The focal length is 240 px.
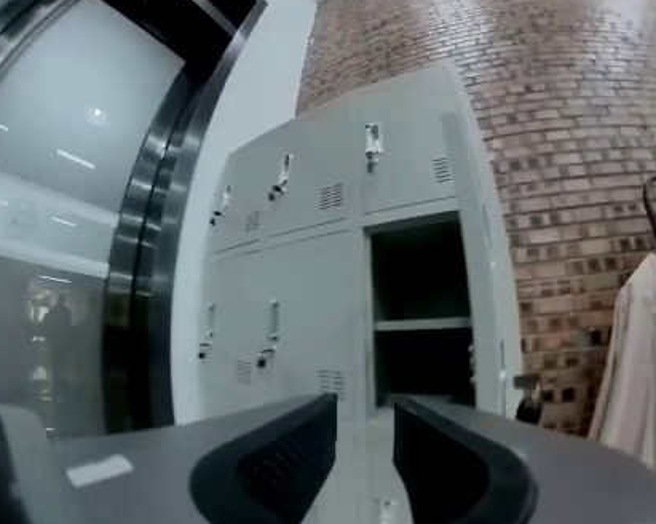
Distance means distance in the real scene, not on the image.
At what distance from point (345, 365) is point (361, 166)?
469mm

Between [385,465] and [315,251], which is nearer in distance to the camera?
[385,465]

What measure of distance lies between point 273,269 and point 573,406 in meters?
1.03

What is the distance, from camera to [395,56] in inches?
49.35

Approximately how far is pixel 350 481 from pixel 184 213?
93.7 cm

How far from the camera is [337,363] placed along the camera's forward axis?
0.49 meters

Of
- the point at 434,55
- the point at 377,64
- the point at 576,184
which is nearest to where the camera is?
the point at 576,184

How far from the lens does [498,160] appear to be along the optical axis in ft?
2.59

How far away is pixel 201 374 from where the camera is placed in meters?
0.74

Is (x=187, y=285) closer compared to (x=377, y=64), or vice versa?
(x=187, y=285)

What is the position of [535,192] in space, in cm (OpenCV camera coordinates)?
(76.0, -27.3, 68.6)

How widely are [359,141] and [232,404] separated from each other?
82.4 centimetres

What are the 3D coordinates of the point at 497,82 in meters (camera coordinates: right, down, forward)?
(0.799, -0.918, 0.865)

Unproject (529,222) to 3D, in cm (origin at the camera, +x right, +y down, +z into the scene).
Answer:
(70.9, -15.0, 68.0)

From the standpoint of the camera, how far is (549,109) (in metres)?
0.70

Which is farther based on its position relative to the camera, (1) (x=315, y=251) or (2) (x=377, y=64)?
(2) (x=377, y=64)

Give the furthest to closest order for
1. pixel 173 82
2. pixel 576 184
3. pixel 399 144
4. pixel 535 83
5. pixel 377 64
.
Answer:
pixel 377 64, pixel 173 82, pixel 535 83, pixel 576 184, pixel 399 144

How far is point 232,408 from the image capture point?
63.2 centimetres

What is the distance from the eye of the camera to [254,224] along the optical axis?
0.75m

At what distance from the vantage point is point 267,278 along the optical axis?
65.9cm

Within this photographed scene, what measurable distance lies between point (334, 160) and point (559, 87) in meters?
1.20

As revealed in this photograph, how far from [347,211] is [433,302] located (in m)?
0.32

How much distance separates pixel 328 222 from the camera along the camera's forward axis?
0.59 metres
